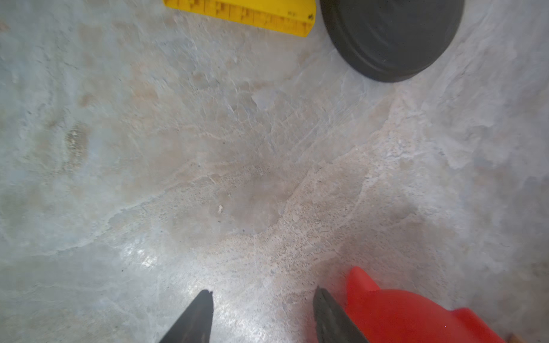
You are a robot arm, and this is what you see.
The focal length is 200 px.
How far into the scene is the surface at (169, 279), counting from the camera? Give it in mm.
128 millimetres
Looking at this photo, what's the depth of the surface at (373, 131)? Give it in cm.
16.1 centimetres
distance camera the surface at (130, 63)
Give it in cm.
12.1 centimetres
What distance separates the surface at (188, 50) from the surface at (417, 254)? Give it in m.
0.231 metres
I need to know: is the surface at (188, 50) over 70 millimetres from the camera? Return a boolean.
True
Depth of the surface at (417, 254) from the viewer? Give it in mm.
176 millimetres
